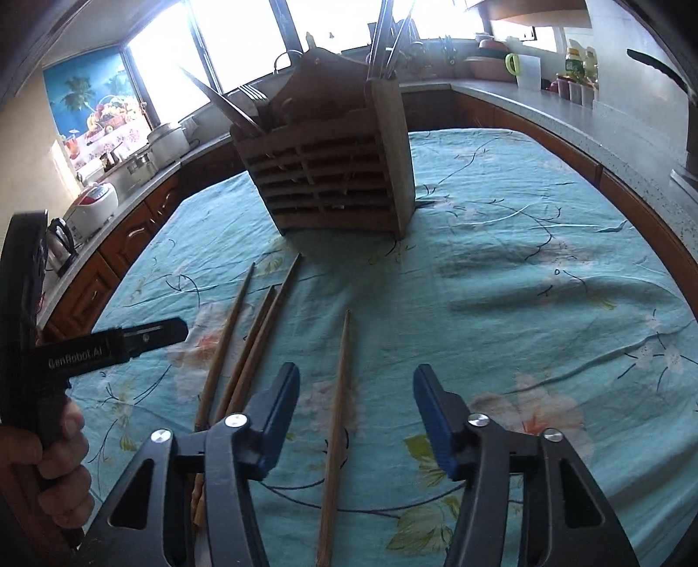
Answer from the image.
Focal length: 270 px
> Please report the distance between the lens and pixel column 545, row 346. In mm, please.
Looks like 131 mm.
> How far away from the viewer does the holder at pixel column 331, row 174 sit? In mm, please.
The holder at pixel column 331, row 174 sits about 204 mm away.
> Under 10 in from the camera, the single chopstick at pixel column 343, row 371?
Yes.
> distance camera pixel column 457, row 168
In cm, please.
The camera is 30 cm from pixel column 457, row 168.
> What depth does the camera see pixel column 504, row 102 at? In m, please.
The depth is 0.44 m.
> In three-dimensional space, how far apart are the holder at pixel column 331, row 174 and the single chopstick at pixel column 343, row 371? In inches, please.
I'd say 6 in.
